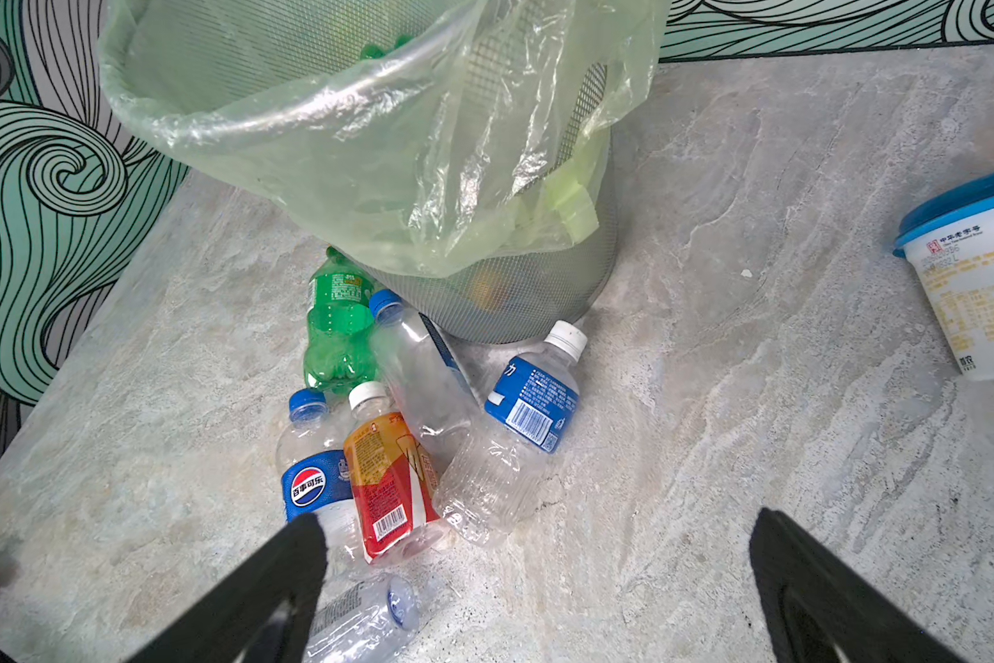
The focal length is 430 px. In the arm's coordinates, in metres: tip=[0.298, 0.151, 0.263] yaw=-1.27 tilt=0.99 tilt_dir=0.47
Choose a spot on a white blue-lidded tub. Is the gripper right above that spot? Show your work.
White blue-lidded tub: pixel (989, 243)
Where the gripper would land: (618, 541)
Error right in the picture: about 0.248 m
Error up in the picture: about 0.150 m
Picture right, in the arm's axes = (cos(yaw), sin(yaw)) = (cos(-1.27), sin(-1.27)) = (0.296, -0.955)
Picture up, in the arm's axes = (-sin(yaw), cos(yaw)) = (0.955, 0.296)
Move = error right * picture right + error up * picture up = 0.248 * (0.296, -0.955) + 0.150 * (0.955, 0.296) = (0.217, -0.192) m
Target = tip + move = (0.298, 0.151) + (0.217, -0.192) = (0.515, -0.041) m
Length of the move = sqrt(0.217^2 + (-0.192)^2) = 0.290 m
Lined up (within 0.02 m)? 0.290 >= 0.02, so no
